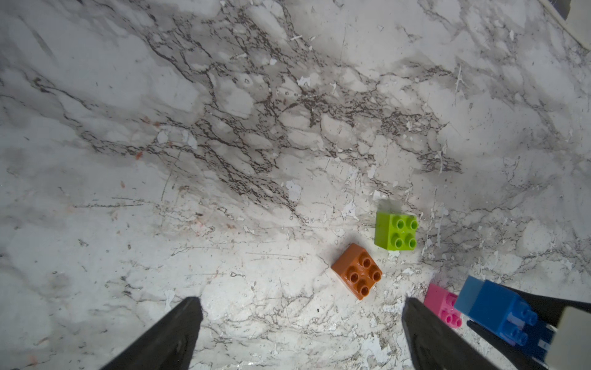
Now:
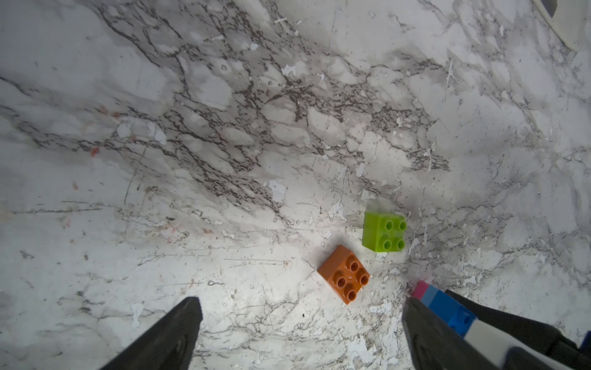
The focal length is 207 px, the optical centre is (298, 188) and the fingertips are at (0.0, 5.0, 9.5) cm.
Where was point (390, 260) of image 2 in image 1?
[403, 259]
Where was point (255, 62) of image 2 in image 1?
[274, 75]
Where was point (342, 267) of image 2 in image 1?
[354, 263]
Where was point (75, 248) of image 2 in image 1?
[121, 239]
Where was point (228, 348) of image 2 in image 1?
[248, 337]
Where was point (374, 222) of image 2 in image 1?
[386, 221]
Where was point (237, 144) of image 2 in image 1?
[257, 148]
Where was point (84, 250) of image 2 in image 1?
[128, 240]
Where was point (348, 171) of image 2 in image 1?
[360, 173]
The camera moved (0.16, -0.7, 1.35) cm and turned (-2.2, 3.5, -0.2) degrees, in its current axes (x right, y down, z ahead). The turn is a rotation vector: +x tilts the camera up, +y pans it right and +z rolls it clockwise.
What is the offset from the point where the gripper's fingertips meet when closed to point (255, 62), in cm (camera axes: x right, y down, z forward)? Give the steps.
In image 1: (274, 75)
Lens distortion: small
With the camera's turn undone = (274, 75) rotated by (2.2, -3.5, 0.2) degrees = (261, 63)
Shift in x = 261 - 255 = 6 px, too small to triangulate
Depth ≈ 15.6 cm
Right of the camera ≈ -3.2 cm
Down from the camera ≈ -8.9 cm
Offset = (right, down, depth) - fingertips = (-3.2, -8.9, 15.6) - (0.0, 5.0, 9.5) = (-3.2, -13.9, 6.1) cm
If I closed now, would that point be between the fingertips? no
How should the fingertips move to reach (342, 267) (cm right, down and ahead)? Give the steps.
In image 1: (354, 263)
Lens distortion: small
With the camera's turn undone = (354, 263) rotated by (2.2, -3.5, 0.2) degrees = (340, 253)
Shift in y = 253 - 267 = -14 px
Pixels from centre = 253 - 188 = 65 px
Depth = (focal length × move down - pixels from centre × move ahead) / shift = (207 × (-0.7) - 65 × 1.35) / (-14) = (-144.9 - 87.75) / (-14) = -232.65 / (-14) = 16.6 cm
Right of the camera ≈ 3.5 cm
Down from the camera ≈ 5.9 cm
Offset = (right, down, depth) - fingertips = (3.5, 5.9, 16.6) - (0.0, 5.0, 9.5) = (3.5, 0.9, 7.1) cm
If I closed now, would that point be between the fingertips? no
